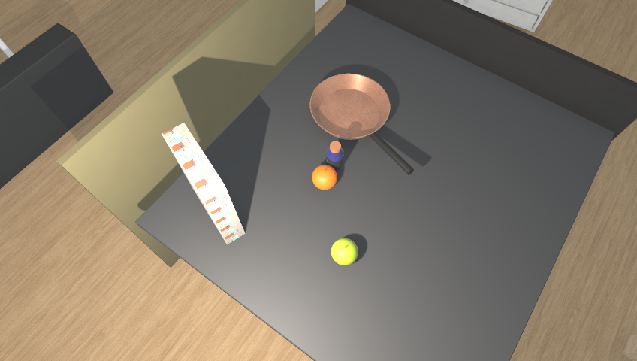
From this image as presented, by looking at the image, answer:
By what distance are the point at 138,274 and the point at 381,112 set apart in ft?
4.087

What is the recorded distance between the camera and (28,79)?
183.8cm

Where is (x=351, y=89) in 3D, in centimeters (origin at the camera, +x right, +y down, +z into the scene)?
(10.6, -28.6, 135.5)

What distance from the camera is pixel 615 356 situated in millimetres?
1676

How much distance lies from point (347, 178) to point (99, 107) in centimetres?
163.0

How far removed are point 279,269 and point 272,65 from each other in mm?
876

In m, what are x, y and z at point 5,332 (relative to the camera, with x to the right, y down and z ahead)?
(-1.251, 0.608, 1.712)

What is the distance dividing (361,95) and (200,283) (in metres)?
1.051

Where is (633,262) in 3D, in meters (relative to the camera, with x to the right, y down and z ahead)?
(1.362, 0.355, 1.852)

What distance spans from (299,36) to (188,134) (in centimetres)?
93.0

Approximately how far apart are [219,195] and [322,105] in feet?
1.786

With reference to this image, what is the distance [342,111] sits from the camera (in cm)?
131.5

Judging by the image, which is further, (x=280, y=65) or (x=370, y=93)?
(x=280, y=65)

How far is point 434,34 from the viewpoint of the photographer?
1418 mm

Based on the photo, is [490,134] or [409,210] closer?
[409,210]

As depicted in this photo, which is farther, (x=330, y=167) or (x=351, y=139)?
(x=351, y=139)

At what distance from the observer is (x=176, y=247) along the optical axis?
1.117m

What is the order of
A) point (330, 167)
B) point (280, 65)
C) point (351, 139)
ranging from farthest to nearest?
point (280, 65), point (351, 139), point (330, 167)

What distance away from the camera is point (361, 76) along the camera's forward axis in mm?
1329

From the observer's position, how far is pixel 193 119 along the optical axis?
55.41 inches

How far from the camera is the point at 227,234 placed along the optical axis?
107.2 centimetres

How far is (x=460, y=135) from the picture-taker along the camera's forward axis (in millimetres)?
1280

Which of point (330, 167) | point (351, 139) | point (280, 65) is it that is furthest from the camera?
point (280, 65)
